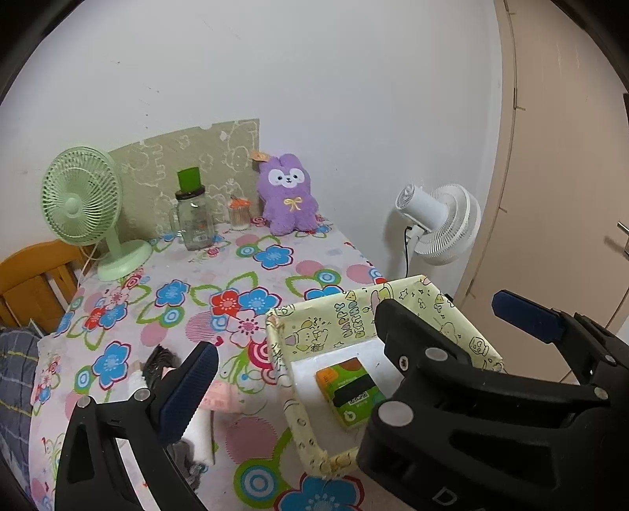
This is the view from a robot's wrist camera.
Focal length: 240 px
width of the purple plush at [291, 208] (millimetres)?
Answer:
About 119 mm.
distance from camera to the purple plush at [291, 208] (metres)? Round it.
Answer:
About 0.55 m from the camera.
